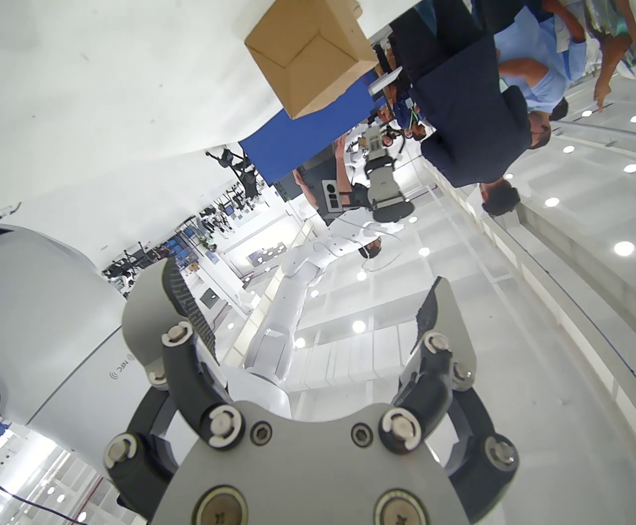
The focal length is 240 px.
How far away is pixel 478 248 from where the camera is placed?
578.9cm

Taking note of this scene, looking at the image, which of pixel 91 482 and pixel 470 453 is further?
pixel 91 482

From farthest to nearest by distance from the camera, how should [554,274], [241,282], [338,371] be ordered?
[241,282] → [338,371] → [554,274]

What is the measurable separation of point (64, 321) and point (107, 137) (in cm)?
25.1

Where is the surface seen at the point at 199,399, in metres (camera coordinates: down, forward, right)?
(0.034, 0.060, -0.029)

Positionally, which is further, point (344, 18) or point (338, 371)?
point (338, 371)

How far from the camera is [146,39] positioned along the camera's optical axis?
143 mm

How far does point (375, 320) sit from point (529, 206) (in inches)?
165.19

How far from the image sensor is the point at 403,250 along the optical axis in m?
7.094

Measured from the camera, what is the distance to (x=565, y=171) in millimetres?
4321

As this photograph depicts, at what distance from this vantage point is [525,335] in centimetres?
417.8

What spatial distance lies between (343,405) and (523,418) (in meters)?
3.304

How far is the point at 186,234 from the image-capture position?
6.814 metres

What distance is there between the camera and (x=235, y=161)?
344.8 cm

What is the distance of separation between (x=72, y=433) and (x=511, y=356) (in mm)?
5848

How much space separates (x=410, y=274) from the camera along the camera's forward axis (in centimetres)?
644.5

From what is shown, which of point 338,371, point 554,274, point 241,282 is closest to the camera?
point 554,274

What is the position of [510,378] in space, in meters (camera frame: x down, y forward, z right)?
(1.962, 4.058, 3.604)

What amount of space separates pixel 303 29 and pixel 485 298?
6302 mm

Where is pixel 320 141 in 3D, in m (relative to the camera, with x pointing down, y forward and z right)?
(-0.578, 1.074, 0.049)

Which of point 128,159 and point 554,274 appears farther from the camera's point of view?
point 554,274

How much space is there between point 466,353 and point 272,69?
10.93 inches

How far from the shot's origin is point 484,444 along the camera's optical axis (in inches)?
2.50
